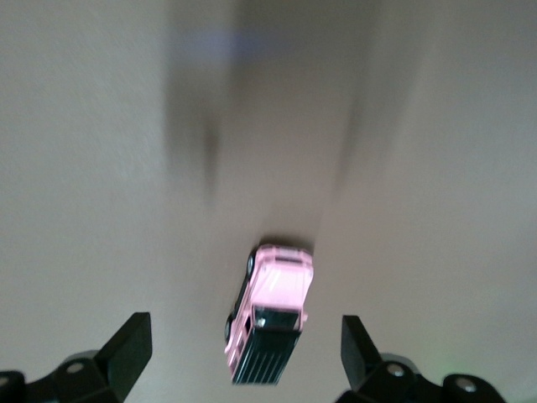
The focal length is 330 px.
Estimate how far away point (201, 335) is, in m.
0.316
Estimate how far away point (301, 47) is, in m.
0.197
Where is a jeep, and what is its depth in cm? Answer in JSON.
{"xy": [270, 324], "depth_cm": 25.8}
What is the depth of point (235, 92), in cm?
20.6
